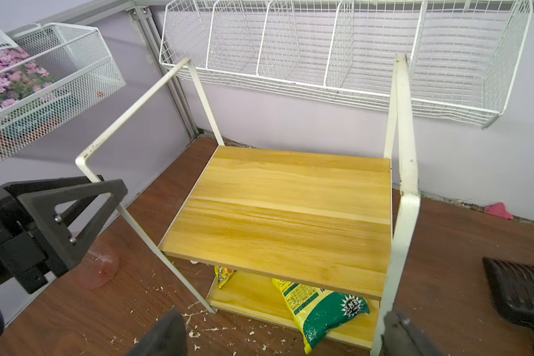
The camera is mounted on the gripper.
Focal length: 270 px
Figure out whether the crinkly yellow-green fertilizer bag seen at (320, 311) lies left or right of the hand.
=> Pretty sure it's right.
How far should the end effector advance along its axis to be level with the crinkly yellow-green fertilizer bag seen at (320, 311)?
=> Estimated 8.7 in.
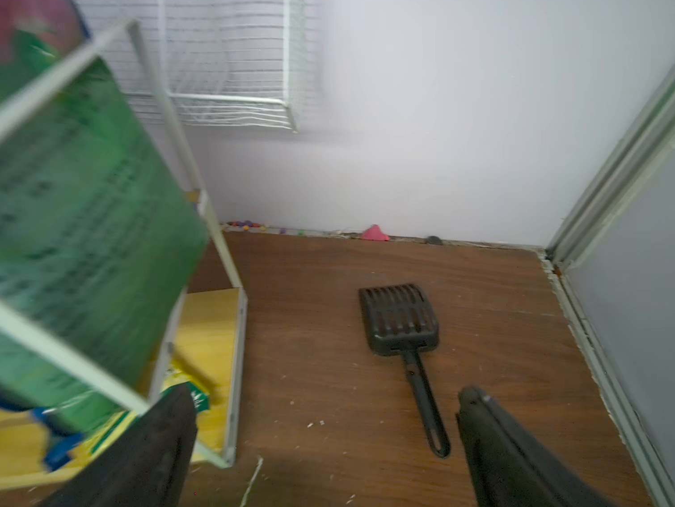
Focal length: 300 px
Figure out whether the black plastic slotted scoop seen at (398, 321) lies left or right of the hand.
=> Pretty sure it's right.
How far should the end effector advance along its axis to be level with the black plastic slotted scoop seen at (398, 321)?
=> Estimated 10.2 in.
